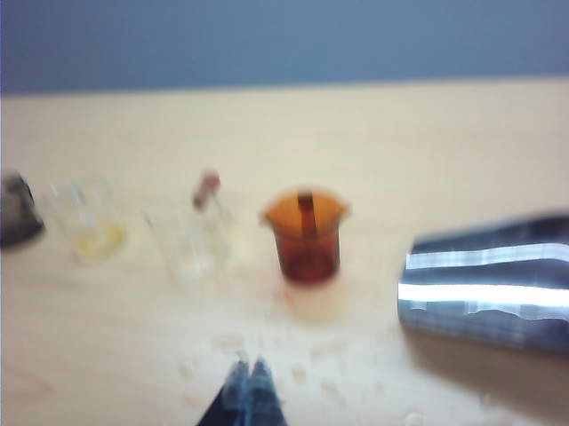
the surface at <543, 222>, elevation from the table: 1.5 in
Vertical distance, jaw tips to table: 5.9 in
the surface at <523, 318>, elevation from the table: 0.7 in
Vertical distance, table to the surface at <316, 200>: 2.1 in
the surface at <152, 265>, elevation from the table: 0.0 in
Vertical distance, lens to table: 9.2 in
